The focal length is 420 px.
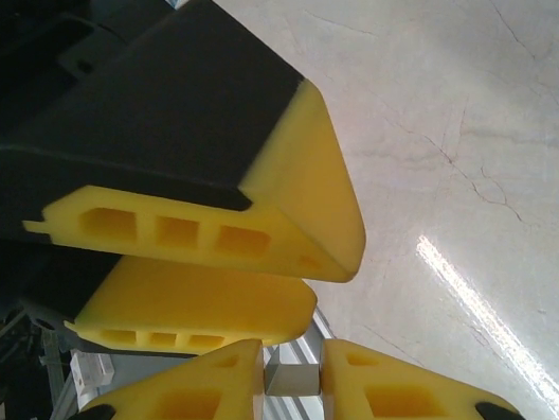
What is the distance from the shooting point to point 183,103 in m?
0.070

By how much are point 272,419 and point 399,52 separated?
31.1 centimetres

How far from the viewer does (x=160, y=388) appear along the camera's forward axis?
70 millimetres

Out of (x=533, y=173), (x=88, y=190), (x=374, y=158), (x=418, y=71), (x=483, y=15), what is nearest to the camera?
(x=88, y=190)

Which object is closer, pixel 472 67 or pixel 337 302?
pixel 472 67

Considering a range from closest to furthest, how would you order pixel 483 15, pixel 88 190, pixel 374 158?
pixel 88 190 < pixel 483 15 < pixel 374 158

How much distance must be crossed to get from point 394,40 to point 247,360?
0.849 ft

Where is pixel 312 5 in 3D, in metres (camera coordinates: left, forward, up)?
(-0.028, 0.338, 0.168)

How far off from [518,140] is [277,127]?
19.3 centimetres

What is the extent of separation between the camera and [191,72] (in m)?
0.076

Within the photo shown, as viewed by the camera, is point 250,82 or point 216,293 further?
point 216,293

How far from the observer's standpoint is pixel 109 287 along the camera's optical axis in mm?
112

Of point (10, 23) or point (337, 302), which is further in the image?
point (337, 302)

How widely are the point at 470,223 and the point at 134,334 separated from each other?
0.632 ft

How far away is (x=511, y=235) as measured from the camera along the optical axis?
219 mm

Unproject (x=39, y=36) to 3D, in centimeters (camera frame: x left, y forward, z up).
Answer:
(4.6, 8.0, 3.3)

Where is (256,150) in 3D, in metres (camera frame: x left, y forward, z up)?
(0.004, 0.069, 0.010)

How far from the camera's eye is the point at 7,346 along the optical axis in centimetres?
305.0

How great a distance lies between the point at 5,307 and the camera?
105 mm

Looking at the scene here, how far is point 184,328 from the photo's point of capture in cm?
11.2

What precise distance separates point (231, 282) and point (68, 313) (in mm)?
43

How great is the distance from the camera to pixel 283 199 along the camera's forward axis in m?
0.068

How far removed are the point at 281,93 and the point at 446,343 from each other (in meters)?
0.218
